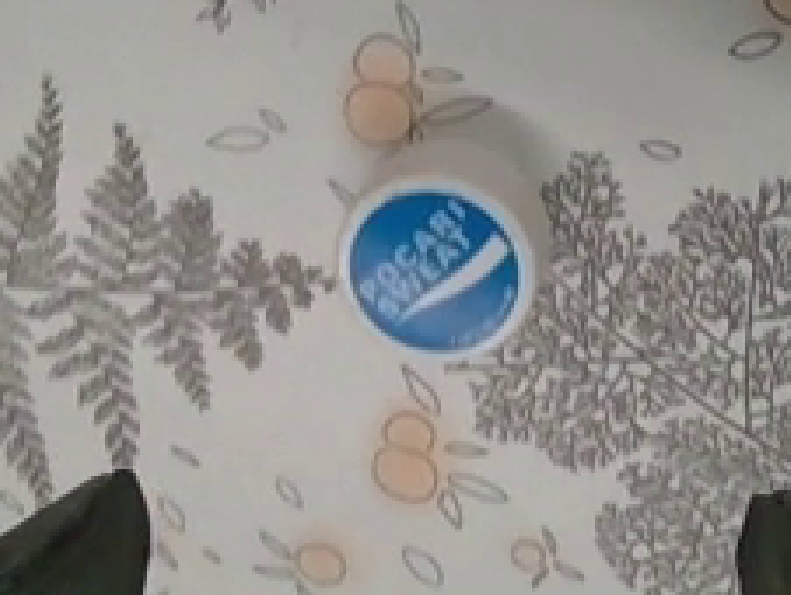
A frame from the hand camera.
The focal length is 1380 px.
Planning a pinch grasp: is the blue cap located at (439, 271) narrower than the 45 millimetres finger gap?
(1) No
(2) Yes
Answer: 2
